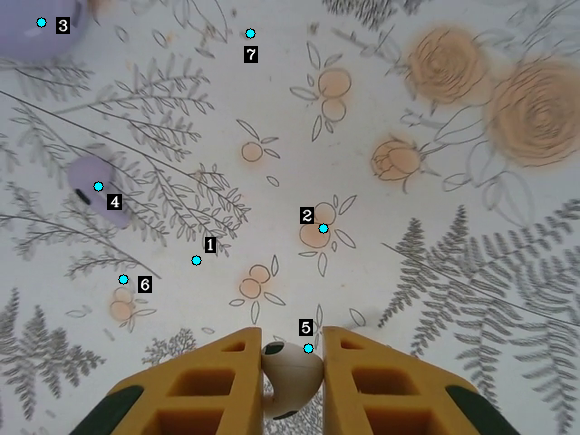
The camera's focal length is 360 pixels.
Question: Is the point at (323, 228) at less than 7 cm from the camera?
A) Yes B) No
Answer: B)

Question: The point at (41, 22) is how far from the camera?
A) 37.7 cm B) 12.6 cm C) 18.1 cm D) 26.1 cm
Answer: B)

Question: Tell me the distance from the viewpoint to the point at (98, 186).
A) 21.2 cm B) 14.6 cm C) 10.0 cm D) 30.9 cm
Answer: B)

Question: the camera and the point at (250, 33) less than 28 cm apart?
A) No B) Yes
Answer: B)

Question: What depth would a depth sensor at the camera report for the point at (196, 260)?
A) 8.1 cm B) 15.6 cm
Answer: B)

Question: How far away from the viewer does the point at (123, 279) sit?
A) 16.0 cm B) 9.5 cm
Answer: A)

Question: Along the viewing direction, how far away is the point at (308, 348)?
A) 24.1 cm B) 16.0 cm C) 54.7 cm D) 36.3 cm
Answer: B)

